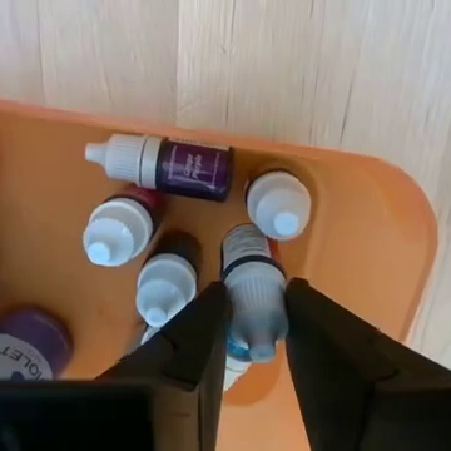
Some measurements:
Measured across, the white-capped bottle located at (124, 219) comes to 1.7 cm.
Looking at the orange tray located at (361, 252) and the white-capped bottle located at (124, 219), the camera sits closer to the white-capped bottle.
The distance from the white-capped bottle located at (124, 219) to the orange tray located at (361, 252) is 9.1 cm.
